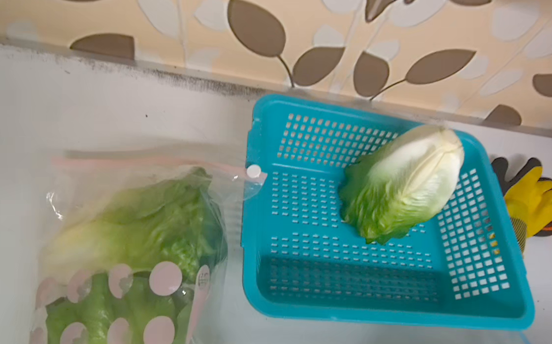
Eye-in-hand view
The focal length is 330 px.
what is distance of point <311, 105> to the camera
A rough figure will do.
About 44 centimeters.

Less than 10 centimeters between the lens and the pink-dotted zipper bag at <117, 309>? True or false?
False.

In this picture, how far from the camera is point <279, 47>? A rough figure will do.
About 55 centimeters.

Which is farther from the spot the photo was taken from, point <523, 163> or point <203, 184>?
Point <523, 163>.

